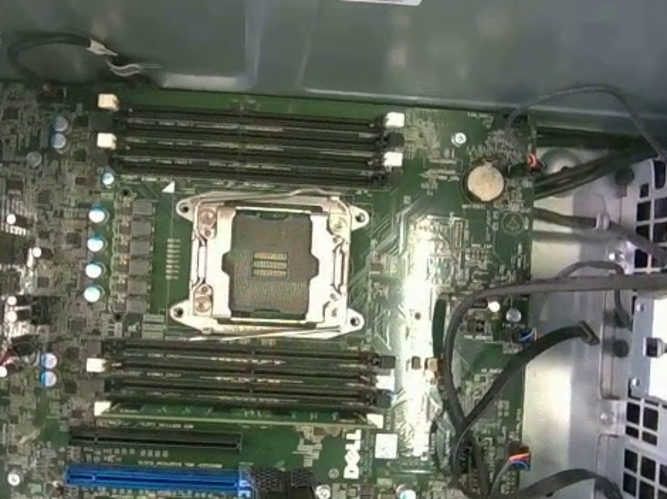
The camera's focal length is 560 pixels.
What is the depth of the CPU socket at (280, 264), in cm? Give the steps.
Real span ≈ 8.4 cm
Endpoints: (192, 261), (348, 267)
Span in pixels = sqrt((348 - 192)^2 + (267 - 261)^2) = 156 px
Depth = focal length * real span / span in pixels = 560 * 8.4 / 156 = 30.2 cm
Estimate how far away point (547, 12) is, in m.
0.194
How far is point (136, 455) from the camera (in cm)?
30.2
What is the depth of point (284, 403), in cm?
30.2
